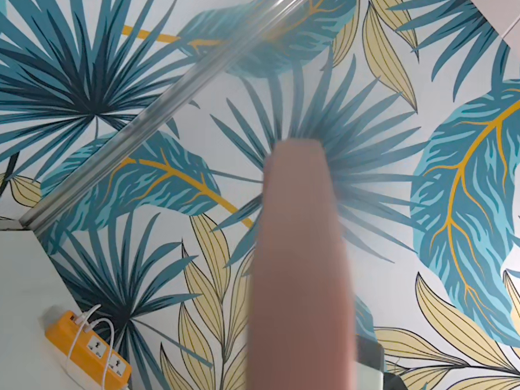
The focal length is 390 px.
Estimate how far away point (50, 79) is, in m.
0.57
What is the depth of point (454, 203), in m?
0.73
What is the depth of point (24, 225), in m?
0.81
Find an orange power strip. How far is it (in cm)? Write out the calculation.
Pixel: (99, 361)
Opposite edges: (55, 323), (124, 386)
Size in the image = √((124 − 55)² + (386 − 323)²) = 93 px
Actual size ≈ 15.9 cm
Depth = focal length × actual size / size in the image = 390 × 15.9 / 93 = 66.7 cm
